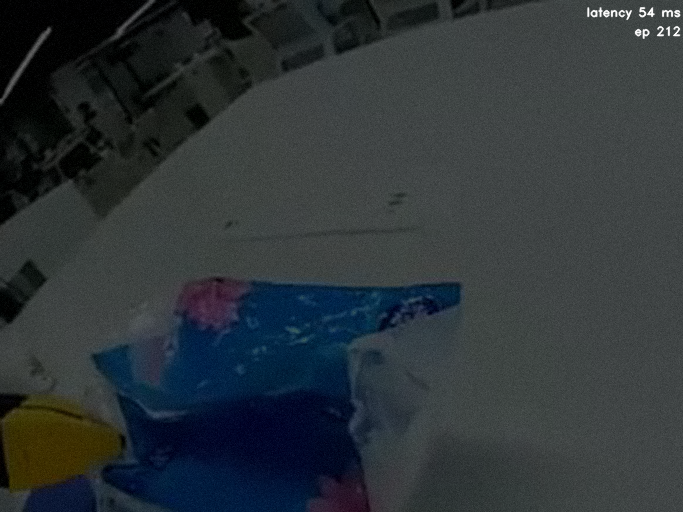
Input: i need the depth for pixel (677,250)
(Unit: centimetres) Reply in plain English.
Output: 20.8 centimetres or so.
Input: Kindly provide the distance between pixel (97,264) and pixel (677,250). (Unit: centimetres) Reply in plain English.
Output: Just about 71.7 centimetres.
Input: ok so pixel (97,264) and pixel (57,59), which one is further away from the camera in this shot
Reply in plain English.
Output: I'd go with pixel (57,59).
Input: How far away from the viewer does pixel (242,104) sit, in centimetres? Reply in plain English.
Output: Around 106.2 centimetres.
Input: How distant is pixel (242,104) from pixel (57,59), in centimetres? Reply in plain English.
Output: Best guess: 477.6 centimetres.
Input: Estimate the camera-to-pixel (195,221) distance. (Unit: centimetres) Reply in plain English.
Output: Maybe 57.5 centimetres.
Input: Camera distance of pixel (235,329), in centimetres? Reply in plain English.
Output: Roughly 17.4 centimetres from the viewpoint.
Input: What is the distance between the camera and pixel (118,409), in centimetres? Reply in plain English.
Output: Close to 17.0 centimetres.
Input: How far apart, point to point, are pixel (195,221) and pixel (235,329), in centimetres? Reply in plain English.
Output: Estimated: 42.9 centimetres.
